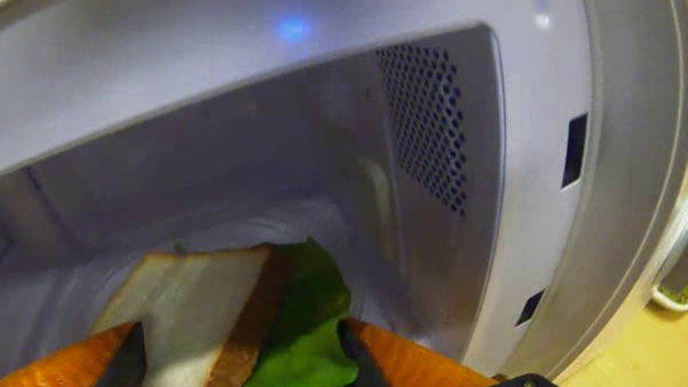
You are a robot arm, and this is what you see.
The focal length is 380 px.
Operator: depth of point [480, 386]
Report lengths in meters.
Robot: 0.097 m
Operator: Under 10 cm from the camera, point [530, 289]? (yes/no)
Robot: no
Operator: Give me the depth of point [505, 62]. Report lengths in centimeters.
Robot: 7.7 cm
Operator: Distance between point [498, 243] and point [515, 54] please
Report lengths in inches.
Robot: 2.5 in
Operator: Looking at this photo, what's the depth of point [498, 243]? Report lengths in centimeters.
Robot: 11.2 cm
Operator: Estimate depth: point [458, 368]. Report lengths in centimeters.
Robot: 11.0 cm
